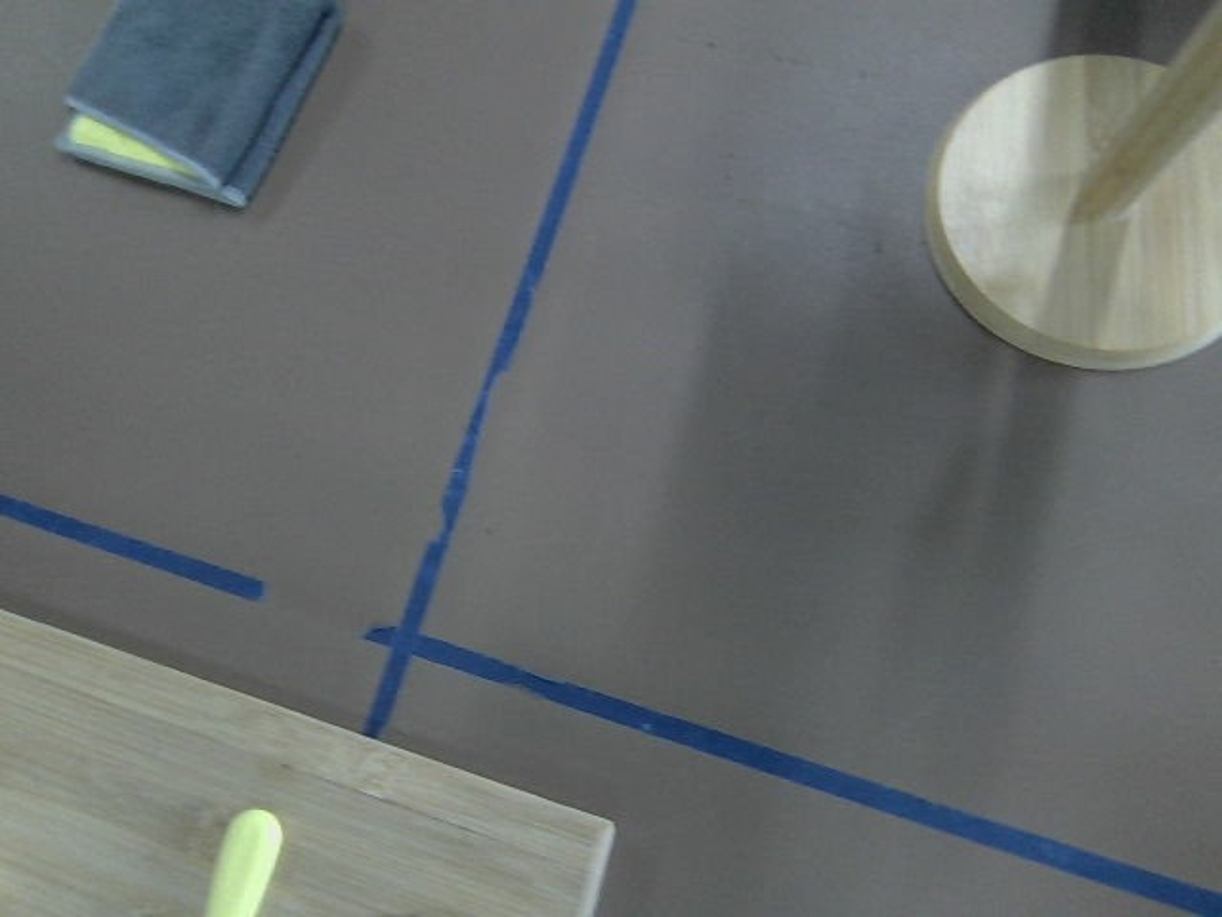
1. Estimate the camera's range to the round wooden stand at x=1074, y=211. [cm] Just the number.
39.2
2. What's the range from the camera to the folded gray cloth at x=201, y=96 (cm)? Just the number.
45.5
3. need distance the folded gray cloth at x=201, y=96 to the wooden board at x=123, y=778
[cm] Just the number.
33.3
